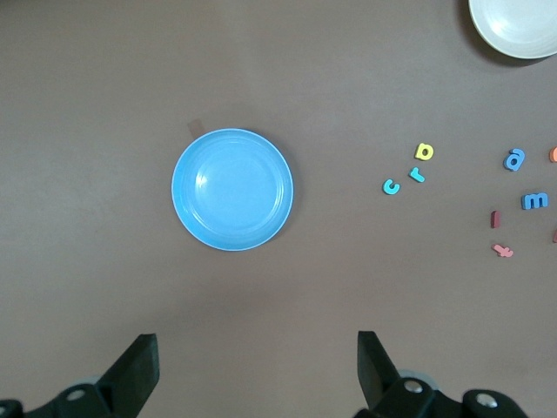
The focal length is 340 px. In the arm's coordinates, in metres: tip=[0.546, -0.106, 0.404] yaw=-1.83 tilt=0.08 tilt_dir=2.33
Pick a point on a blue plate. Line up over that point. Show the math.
Blue plate: at (232, 187)
Where the gripper would land: (284, 213)
Error right in the picture ≈ -0.087 m
Error up in the picture ≈ 0.042 m
Picture right, in the arm's axes = (cos(yaw), sin(yaw)) = (cos(-1.83), sin(-1.83)) = (-0.256, -0.967)
Picture up, in the arm's axes = (-sin(yaw), cos(yaw)) = (0.967, -0.256)
Move = error right * picture right + error up * picture up = -0.087 * (-0.256, -0.967) + 0.042 * (0.967, -0.256) = (0.063, 0.073) m
Goal = tip + move = (0.546, -0.106) + (0.063, 0.073) = (0.609, -0.033) m
Length of the move = sqrt(0.063^2 + 0.073^2) = 0.096 m
Already lined up (within 0.02 m)? 0.096 >= 0.02, so no
